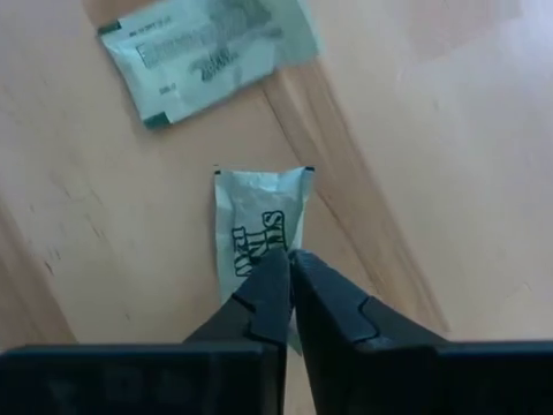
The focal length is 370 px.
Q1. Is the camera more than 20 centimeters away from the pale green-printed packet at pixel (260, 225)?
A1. no

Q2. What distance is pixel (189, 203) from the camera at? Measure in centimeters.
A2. 11.0 centimeters

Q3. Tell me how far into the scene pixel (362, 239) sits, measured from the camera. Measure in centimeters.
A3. 11.8 centimeters

